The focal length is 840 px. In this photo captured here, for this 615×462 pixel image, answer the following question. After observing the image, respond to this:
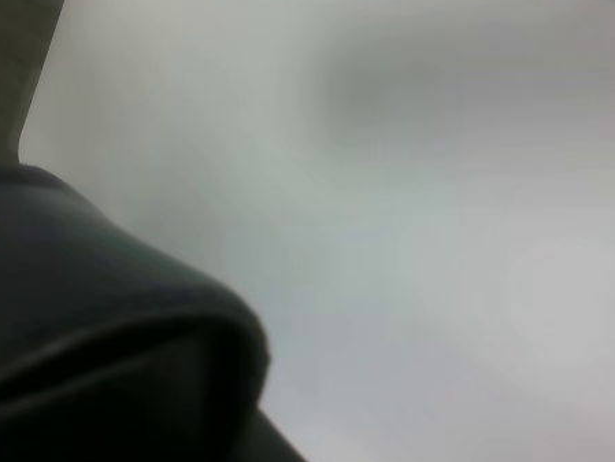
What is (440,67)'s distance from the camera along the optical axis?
14.44 inches

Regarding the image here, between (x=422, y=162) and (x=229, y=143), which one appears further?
(x=229, y=143)

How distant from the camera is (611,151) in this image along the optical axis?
30.6 centimetres

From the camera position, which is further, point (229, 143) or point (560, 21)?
point (229, 143)

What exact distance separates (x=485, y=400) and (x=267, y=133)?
0.189m

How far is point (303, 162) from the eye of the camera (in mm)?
427

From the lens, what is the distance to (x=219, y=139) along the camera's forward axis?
18.99 inches

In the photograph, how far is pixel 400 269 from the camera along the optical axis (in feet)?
1.228

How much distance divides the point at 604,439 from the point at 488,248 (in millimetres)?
83

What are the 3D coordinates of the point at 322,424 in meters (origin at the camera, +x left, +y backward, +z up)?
(-0.007, -0.401, -0.092)

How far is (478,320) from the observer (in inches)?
13.45

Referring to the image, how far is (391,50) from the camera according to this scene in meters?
0.389

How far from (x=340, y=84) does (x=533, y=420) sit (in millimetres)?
183

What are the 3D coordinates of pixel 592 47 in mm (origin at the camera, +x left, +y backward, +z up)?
(-104, -314, 67)

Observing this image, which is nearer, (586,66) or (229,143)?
(586,66)

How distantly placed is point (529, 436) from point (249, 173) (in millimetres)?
210

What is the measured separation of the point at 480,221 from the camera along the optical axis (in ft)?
1.132

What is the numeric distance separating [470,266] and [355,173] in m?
0.080

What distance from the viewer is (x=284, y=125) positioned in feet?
1.448

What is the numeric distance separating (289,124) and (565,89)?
0.517ft

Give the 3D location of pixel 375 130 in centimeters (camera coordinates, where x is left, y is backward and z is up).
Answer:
(-3.2, -39.2, 4.7)
